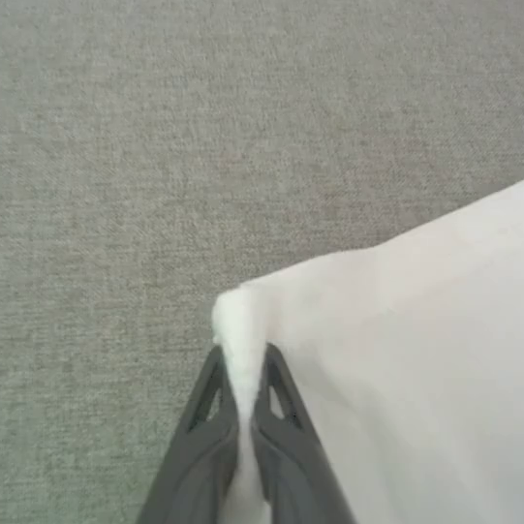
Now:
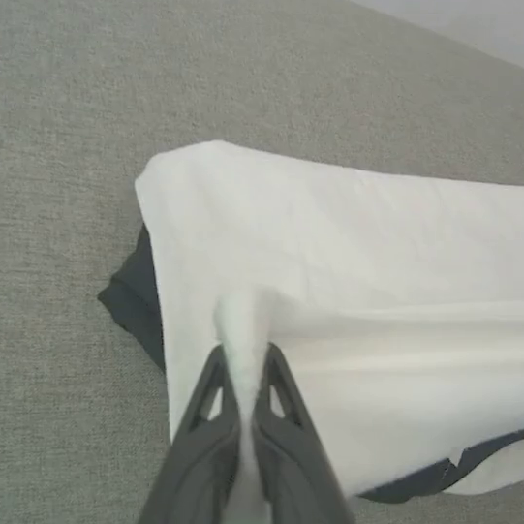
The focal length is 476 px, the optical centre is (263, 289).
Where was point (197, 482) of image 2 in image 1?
on the gripper
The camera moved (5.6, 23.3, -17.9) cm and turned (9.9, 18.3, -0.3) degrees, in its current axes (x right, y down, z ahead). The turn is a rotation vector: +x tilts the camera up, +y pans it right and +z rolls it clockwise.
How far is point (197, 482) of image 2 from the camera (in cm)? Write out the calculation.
Match in image 1: it moves with the camera, so can't triangulate
Depth ≈ 6.9 cm
